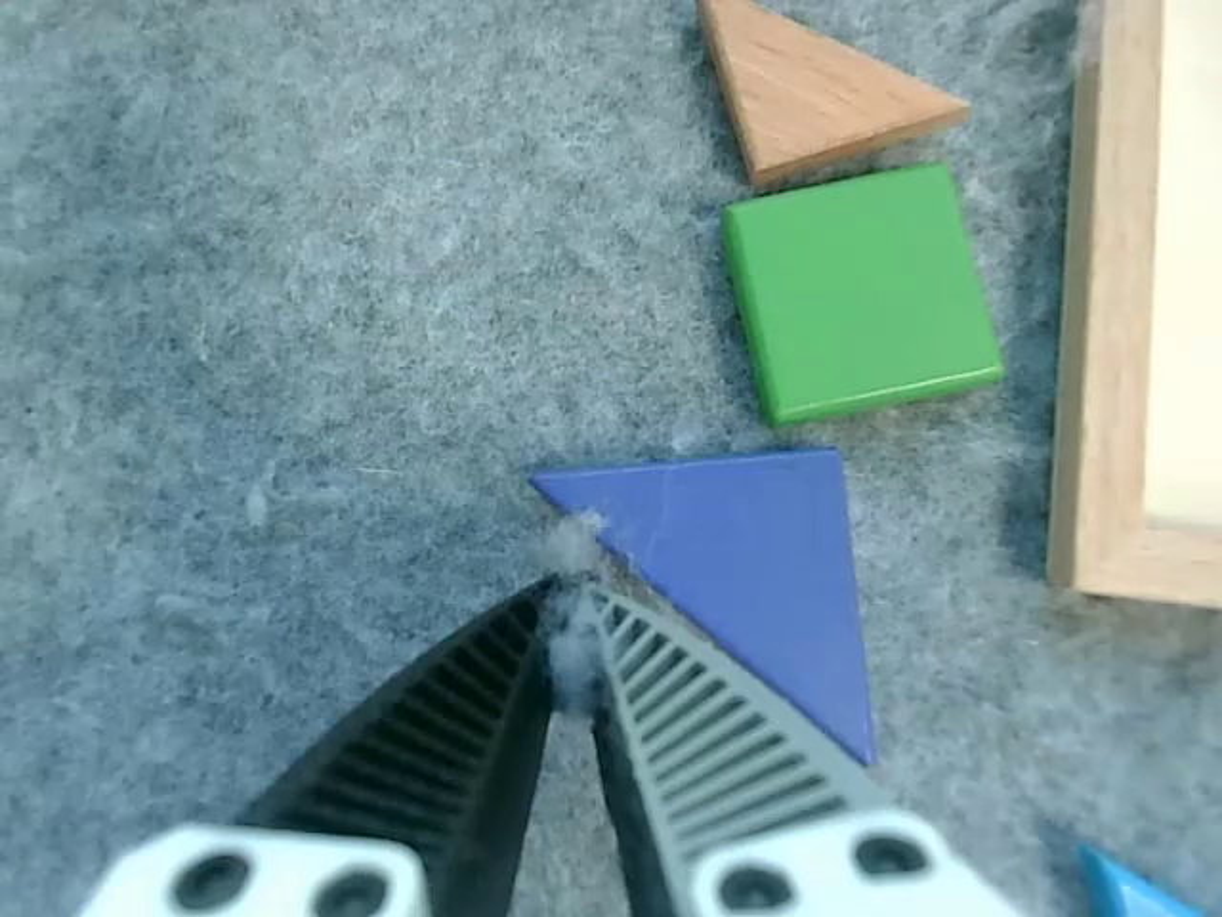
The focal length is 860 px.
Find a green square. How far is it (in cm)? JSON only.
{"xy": [860, 291], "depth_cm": 13.0}
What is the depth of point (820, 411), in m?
0.13
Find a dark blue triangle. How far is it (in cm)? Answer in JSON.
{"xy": [739, 535], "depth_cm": 12.7}
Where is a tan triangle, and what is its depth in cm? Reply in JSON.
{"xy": [812, 104], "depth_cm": 13.4}
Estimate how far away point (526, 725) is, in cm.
10.5
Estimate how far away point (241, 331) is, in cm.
14.7
